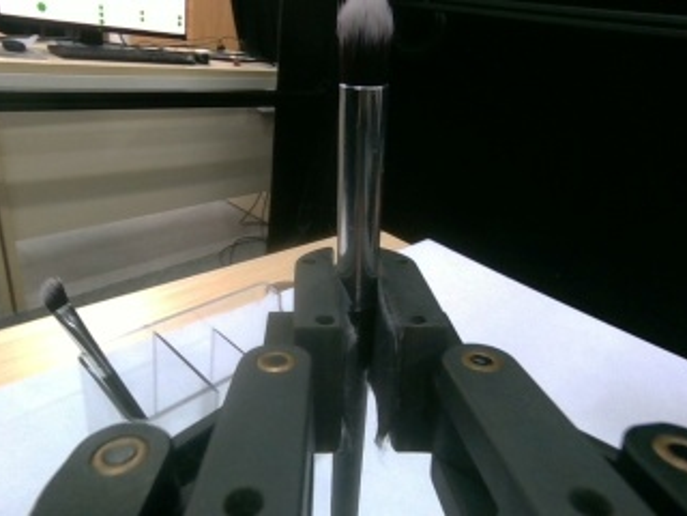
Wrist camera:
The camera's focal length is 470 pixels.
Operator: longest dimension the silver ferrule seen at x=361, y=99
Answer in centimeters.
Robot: 4.1 centimeters
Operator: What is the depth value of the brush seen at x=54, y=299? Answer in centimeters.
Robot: 21.5 centimeters
